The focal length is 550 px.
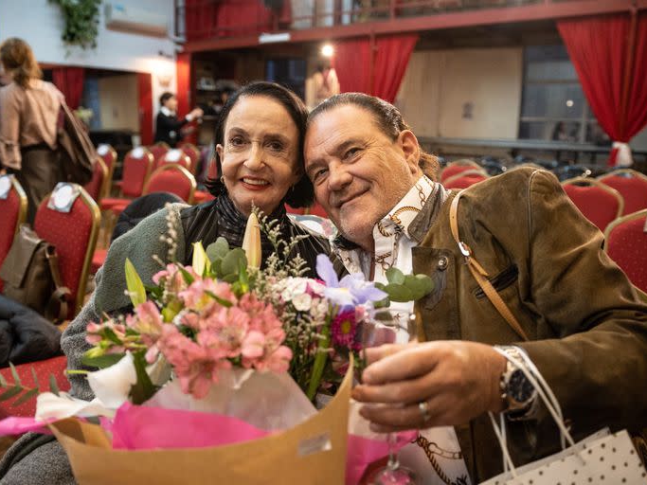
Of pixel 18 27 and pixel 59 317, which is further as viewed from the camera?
pixel 18 27

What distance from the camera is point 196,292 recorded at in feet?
2.12

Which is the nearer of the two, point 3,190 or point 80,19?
point 3,190

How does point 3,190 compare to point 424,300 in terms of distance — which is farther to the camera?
point 3,190

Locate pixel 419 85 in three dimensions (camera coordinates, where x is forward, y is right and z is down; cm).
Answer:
(1187, 205, -336)

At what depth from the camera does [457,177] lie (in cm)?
399

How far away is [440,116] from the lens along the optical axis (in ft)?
38.5

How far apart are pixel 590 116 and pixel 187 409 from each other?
37.6ft

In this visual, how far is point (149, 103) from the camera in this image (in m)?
12.8

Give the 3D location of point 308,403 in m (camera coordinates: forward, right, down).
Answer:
(0.66, -0.02, 0.19)

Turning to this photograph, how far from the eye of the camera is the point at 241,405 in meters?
0.65

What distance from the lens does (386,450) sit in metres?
0.74

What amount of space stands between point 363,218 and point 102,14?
12.4 metres

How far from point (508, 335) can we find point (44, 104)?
4.05 meters

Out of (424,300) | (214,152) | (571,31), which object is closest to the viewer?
(424,300)

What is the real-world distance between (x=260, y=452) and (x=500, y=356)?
0.37m

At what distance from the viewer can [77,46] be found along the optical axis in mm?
11197

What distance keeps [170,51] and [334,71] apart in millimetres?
4891

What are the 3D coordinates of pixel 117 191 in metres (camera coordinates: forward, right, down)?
(9.44, -3.55, -0.87)

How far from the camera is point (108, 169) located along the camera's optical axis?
6028 millimetres

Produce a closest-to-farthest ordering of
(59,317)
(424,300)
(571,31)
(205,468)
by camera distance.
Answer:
(205,468) < (424,300) < (59,317) < (571,31)

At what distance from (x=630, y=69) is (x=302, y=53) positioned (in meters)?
7.31

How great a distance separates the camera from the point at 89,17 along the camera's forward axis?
36.7 feet
